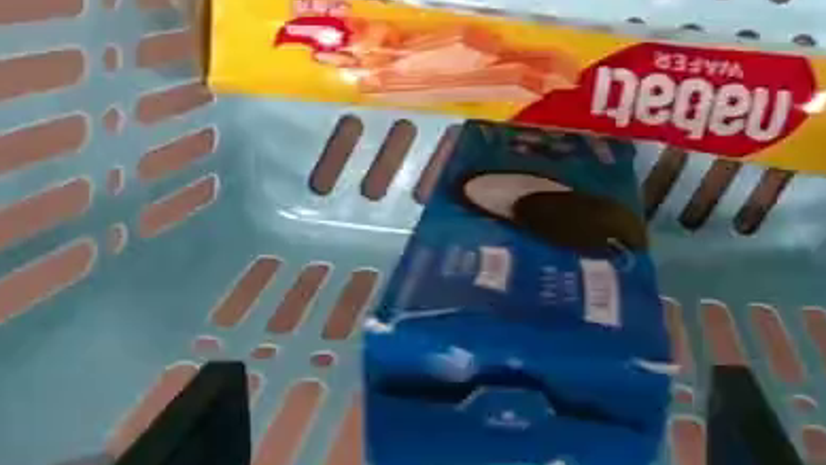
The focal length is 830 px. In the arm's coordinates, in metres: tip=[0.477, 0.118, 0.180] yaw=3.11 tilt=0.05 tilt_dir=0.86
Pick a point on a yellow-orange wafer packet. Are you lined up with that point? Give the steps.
Yellow-orange wafer packet: pixel (544, 71)
Spot straight below the gripper: (484, 369)
Gap right in the image: about 0.010 m
Gap up in the image: about 0.050 m
Image right, in the arm's axes = (cos(yaw), sin(yaw)) = (cos(3.11), sin(3.11)) = (-1.000, 0.032)
Image up, in the arm's axes = (-sin(yaw), cos(yaw)) = (-0.032, -1.000)
Move = gap right * image right + gap up * image up = 0.010 * (-1.000, 0.032) + 0.050 * (-0.032, -1.000) = (-0.012, -0.050) m
Target = tip + move = (0.477, 0.118) + (-0.012, -0.050) = (0.465, 0.068) m
Length of the move = sqrt((-0.012)^2 + (-0.050)^2) = 0.051 m
Lined up (within 0.02 m)? 0.051 >= 0.02, so no
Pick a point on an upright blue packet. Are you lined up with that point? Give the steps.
Upright blue packet: pixel (512, 389)
Spot straight below the gripper: (484, 369)
Gap right in the image: about 0.006 m
Gap up in the image: about -0.004 m
Image right, in the arm's axes = (cos(yaw), sin(yaw)) = (cos(3.11), sin(3.11)) = (-1.000, 0.032)
Image up, in the arm's axes = (-sin(yaw), cos(yaw)) = (-0.032, -1.000)
Move = gap right * image right + gap up * image up = 0.006 * (-1.000, 0.032) + (-0.004) * (-0.032, -1.000) = (-0.006, 0.004) m
Target = tip + move = (0.477, 0.118) + (-0.006, 0.004) = (0.471, 0.122) m
Length of the move = sqrt((-0.006)^2 + 0.004^2) = 0.007 m
Lined up (within 0.02 m)? 0.007 < 0.02, so yes
